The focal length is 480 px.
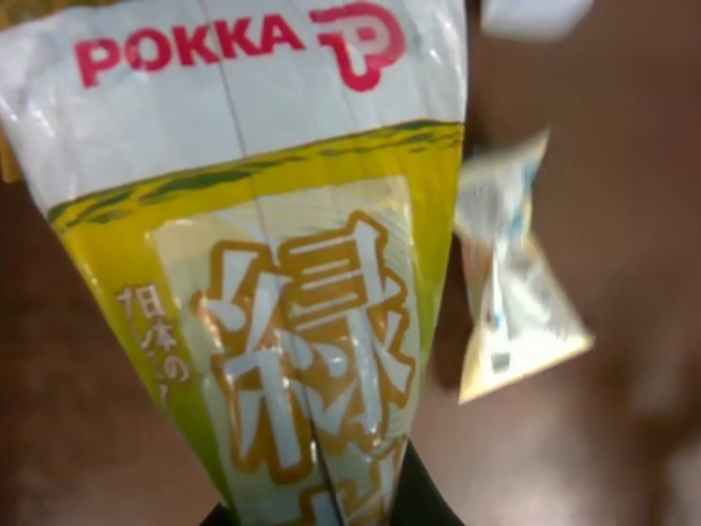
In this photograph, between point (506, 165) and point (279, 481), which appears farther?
point (506, 165)

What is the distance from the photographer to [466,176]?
35.4 cm

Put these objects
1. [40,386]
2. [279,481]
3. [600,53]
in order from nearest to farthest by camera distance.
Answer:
[279,481] → [40,386] → [600,53]

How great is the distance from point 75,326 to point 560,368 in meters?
0.42

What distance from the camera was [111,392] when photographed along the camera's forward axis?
1.204 feet

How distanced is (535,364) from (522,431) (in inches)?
2.81

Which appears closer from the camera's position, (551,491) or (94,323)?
(94,323)

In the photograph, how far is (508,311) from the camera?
1.263 feet

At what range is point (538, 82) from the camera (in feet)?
1.45

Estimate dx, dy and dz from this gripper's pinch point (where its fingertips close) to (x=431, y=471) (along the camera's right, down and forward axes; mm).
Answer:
(75, 149, 322)

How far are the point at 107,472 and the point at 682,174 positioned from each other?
1.921 ft

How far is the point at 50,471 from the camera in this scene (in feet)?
1.17

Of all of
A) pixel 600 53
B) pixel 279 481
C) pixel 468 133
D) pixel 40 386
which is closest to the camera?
pixel 279 481

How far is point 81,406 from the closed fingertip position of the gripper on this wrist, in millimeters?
347

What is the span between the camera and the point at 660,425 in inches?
18.20

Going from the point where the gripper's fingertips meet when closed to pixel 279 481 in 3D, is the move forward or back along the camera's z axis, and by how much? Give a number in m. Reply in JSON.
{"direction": "back", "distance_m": 0.037}

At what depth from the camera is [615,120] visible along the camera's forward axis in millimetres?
457

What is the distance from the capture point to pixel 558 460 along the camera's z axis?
44.1cm

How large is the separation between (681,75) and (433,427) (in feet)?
1.37

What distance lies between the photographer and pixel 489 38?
1.419ft

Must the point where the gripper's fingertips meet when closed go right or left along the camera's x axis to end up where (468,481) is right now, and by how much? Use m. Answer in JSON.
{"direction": "right", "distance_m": 0.108}

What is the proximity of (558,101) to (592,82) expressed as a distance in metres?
0.04

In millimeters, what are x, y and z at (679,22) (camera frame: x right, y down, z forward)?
(324, -237, 471)

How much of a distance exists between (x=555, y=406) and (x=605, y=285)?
123mm

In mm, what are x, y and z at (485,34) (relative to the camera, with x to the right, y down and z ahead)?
(122, -207, 432)

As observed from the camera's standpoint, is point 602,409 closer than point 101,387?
No

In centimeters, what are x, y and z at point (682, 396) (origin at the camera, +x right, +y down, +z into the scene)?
(32.4, 13.0, 46.7)
